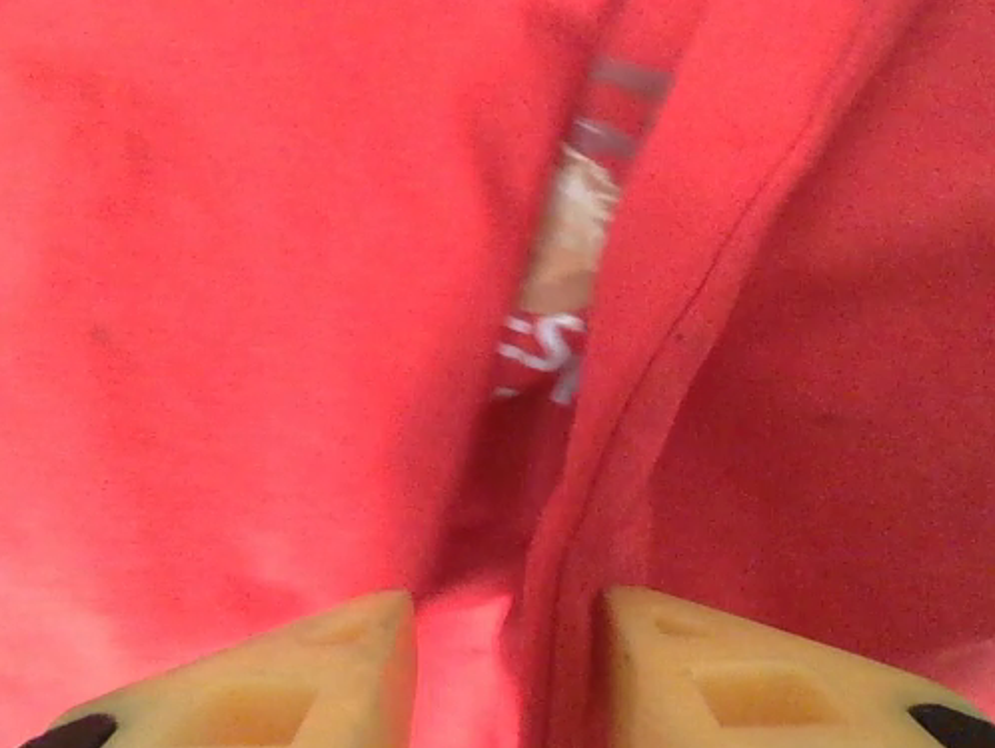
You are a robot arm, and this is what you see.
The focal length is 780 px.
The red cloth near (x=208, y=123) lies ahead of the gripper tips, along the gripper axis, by 4cm.
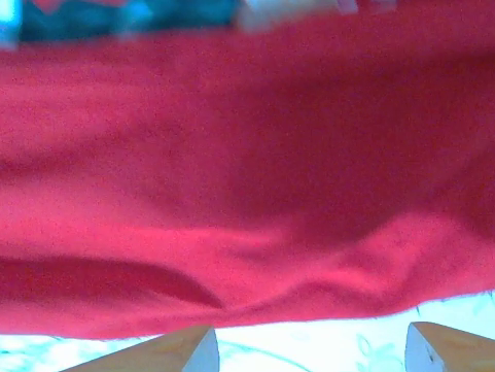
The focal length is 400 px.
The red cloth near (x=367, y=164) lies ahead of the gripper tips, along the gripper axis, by 5cm.
